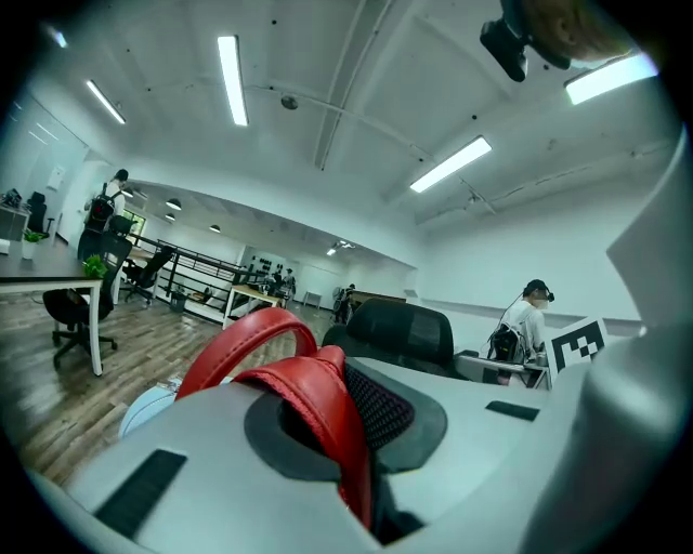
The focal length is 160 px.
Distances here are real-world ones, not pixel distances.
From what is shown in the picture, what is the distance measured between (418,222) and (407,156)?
1688 millimetres

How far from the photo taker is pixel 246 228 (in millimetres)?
4441

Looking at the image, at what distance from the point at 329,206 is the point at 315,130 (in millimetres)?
1438

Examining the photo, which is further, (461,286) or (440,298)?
(440,298)

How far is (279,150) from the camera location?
2797mm

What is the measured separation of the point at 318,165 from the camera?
2948 mm

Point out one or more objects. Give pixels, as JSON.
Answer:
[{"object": "red strap", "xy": [317, 399]}]

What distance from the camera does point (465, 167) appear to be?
6.178 feet

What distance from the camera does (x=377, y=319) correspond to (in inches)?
21.96

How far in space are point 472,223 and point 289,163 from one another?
3.866m

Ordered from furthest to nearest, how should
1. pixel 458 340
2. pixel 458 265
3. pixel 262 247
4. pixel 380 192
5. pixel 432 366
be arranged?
pixel 262 247 > pixel 380 192 > pixel 458 265 > pixel 458 340 > pixel 432 366

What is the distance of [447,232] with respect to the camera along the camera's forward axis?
3243 millimetres

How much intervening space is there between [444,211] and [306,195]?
2779 millimetres

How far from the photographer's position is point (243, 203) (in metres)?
2.618

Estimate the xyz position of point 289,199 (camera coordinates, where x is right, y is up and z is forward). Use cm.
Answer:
(-106.5, 149.7, 288.7)

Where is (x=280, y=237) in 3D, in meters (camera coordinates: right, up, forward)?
(-1.932, 1.202, 4.677)

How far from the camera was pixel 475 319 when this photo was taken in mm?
2251

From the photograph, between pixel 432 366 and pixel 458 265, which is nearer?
pixel 432 366
